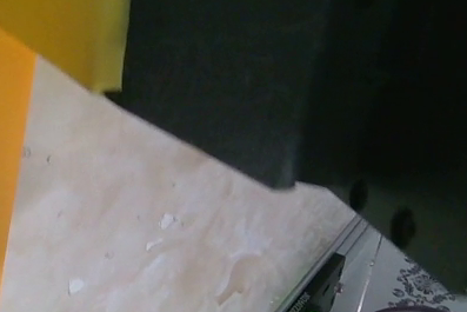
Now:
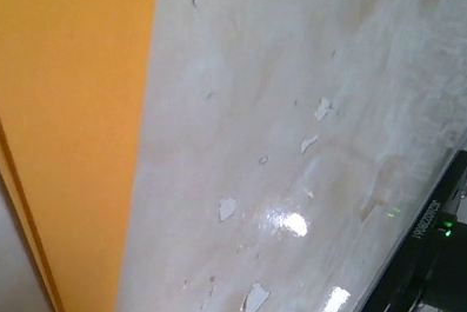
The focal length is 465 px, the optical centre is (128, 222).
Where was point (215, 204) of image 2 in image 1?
[65, 282]
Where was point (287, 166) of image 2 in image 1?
[133, 259]
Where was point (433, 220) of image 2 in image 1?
[302, 309]
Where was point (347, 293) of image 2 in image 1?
out of view
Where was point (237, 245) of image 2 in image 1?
out of view
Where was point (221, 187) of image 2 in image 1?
[70, 271]
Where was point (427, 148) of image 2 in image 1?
[290, 250]
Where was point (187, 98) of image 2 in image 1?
[42, 214]
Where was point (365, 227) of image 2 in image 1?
[223, 309]
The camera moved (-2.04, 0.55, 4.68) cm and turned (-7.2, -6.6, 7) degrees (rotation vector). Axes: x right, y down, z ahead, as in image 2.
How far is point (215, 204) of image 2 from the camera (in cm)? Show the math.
Same point in image 1: (65, 282)
Lens distortion: small
Without the rotation = (65, 282) rotated by (7.2, 6.6, -7) degrees = (123, 227)
Disparity in x = 123 − 215 = -92 px
Pixels from centre = 123 − 128 = -5 px
Depth = (focal length × move right − pixels from centre × move ahead) ÷ disparity = (465 × (-2.04) − (-5) × 4.68) ÷ (-92) = (-948.6 − (-23.4)) ÷ (-92) = -925.2 ÷ (-92) = 10.1 cm
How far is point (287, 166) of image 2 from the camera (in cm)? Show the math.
Same point in image 1: (133, 259)
Lens distortion: small
Without the rotation = (133, 259) rotated by (7.2, 6.6, -7) degrees = (188, 196)
Disparity in x = 188 − 287 = -99 px
Pixels from centre = 188 − 128 = 60 px
Depth = (focal length × move right − pixels from centre × move ahead) ÷ disparity = (465 × (-2.04) − 60 × 4.68) ÷ (-99) = (-948.6 − 280.8) ÷ (-99) = -1229.4 ÷ (-99) = 12.4 cm
